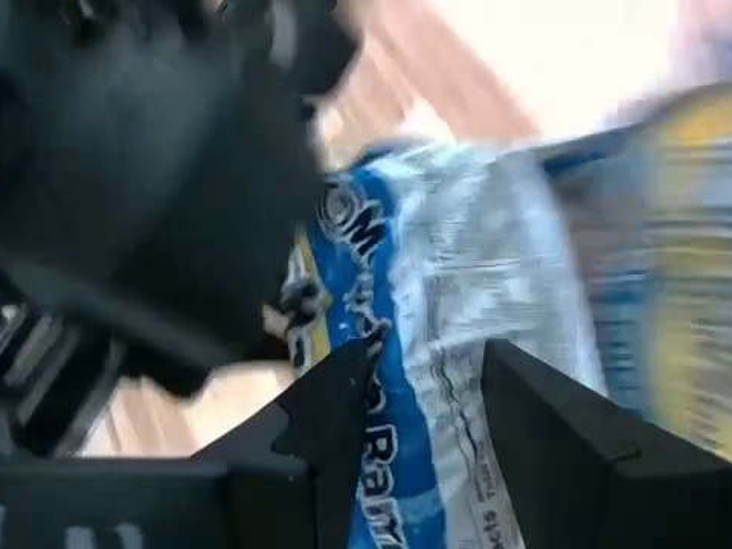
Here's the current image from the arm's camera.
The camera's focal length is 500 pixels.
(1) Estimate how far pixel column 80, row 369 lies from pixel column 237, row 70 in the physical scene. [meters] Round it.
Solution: approx 0.08 meters
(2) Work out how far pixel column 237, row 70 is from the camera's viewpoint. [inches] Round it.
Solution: Somewhere near 3 inches.
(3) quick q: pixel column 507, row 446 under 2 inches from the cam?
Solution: no
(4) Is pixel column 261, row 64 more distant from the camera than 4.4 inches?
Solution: no
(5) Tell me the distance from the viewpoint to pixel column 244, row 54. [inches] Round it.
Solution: 3 inches, roughly.
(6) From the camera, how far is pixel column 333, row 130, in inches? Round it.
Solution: Depth: 12 inches.
